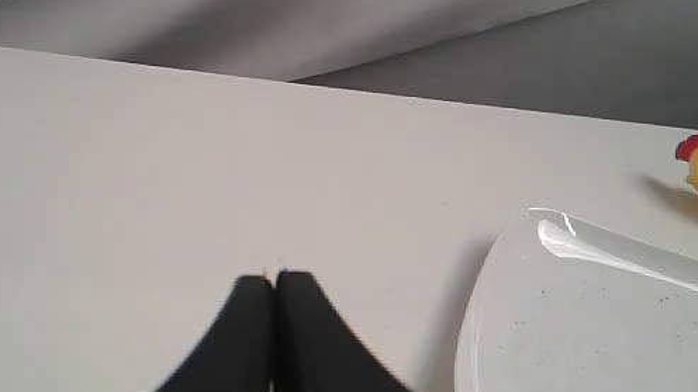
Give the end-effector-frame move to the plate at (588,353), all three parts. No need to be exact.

Right: 17 centimetres / down: 15 centimetres / forward: 22 centimetres

